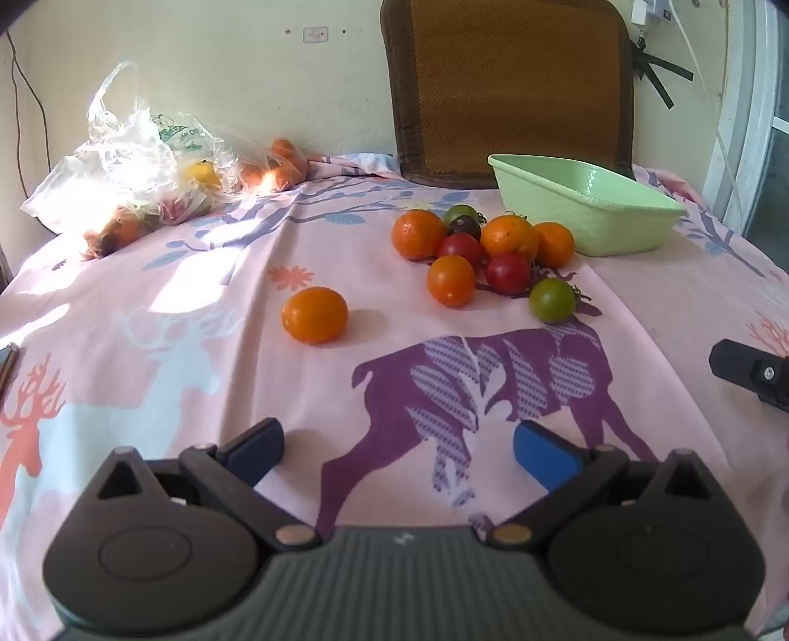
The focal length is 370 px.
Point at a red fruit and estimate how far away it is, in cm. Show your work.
Position in the image: (508, 272)
Opposite edges: (508, 253), (508, 295)
Apparent size = 295 − 253 = 42 px
Real size ≈ 2.5 cm
Distance from the camera = focal length × real size ÷ apparent size = 370 × 2.5 ÷ 42 = 22.0 cm
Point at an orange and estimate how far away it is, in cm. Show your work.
Position in the image: (316, 312)
Opposite edges: (283, 326), (346, 305)
Apparent size = √((346 − 283)² + (326 − 305)²) = 66 px
Real size ≈ 3.4 cm
Distance from the camera = focal length × real size ÷ apparent size = 370 × 3.4 ÷ 66 = 19.1 cm
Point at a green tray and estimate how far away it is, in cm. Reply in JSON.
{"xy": [612, 214], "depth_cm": 22.9}
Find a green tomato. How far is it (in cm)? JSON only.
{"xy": [552, 299], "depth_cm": 19.1}
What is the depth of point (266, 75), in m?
0.376
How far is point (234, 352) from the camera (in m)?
0.174
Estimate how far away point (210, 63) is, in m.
0.346
